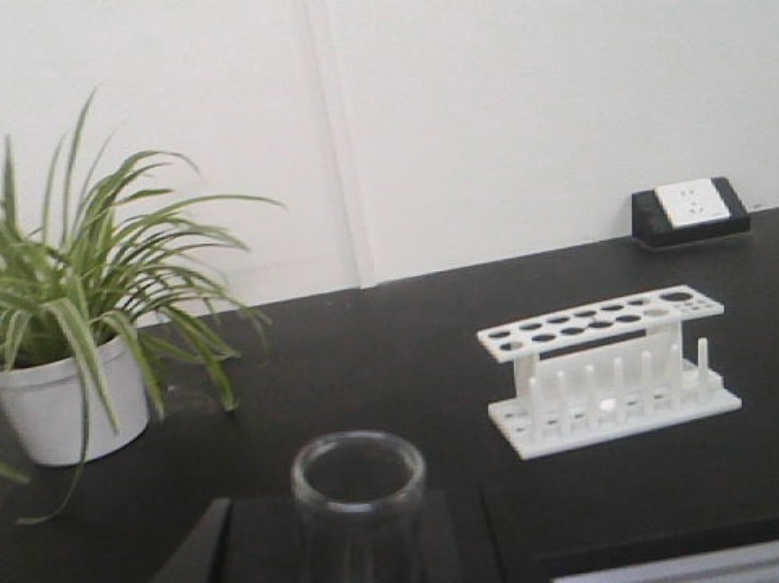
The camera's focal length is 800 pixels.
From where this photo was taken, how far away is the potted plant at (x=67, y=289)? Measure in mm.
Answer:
Its depth is about 803 mm.
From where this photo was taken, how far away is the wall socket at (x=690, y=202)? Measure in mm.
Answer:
Its depth is about 1229 mm.
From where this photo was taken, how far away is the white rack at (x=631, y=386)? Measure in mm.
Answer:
Its depth is about 770 mm.
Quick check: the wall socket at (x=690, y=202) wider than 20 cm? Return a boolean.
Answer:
False
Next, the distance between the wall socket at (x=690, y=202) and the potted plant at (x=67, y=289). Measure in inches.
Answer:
They're about 36.4 in apart.
